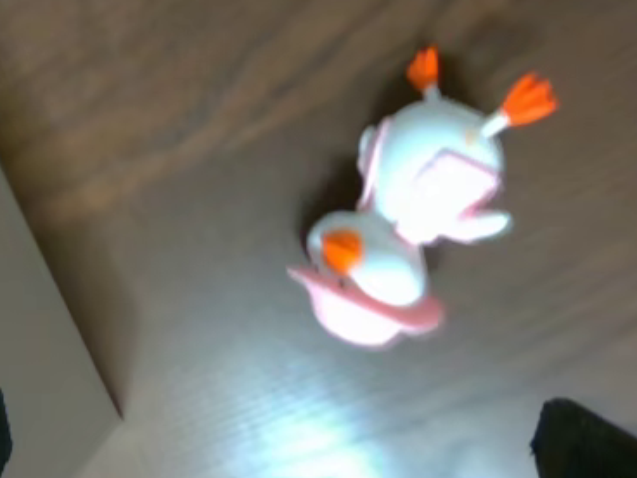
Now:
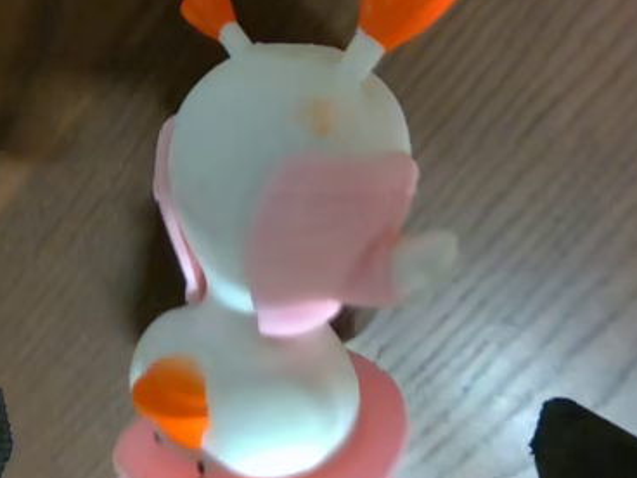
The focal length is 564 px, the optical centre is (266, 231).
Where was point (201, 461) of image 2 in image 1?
[342, 281]
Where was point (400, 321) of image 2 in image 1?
[450, 278]
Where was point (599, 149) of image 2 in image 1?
[594, 225]
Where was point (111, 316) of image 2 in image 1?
[293, 212]
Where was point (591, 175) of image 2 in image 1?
[585, 237]
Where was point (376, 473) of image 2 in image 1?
[423, 322]
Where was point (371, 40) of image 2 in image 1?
[503, 117]
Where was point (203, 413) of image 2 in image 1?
[358, 253]
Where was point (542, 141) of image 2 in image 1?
[565, 208]
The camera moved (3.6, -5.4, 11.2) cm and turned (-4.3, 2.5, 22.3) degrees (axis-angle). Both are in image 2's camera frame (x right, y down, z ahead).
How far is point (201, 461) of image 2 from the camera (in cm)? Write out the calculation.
In image 1: (342, 281)
Lens distortion: small
With the camera's turn undone = (342, 281) rotated by (4.3, -2.5, -22.3) degrees = (323, 212)
Parallax in y = 212 − 461 = -249 px
Pixels from centre = 212 − 231 = -19 px
Depth = (focal length × move down − pixels from centre × move ahead) ÷ parallax = (564 × (-5.4) − (-19) × 11.2) ÷ (-249) = (-3045.6 − (-212.8)) ÷ (-249) = -2832.8 ÷ (-249) = 11.4 cm
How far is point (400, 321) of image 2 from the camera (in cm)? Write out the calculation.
In image 1: (450, 278)
Lens distortion: small
With the camera's turn undone = (450, 278) rotated by (4.3, -2.5, -22.3) degrees = (420, 169)
Parallax in y = 169 − 321 = -152 px
Pixels from centre = 169 − 231 = -62 px
Depth = (focal length × move down − pixels from centre × move ahead) ÷ parallax = (564 × (-5.4) − (-62) × 11.2) ÷ (-152) = (-3045.6 − (-694.4)) ÷ (-152) = -2351.2 ÷ (-152) = 15.5 cm
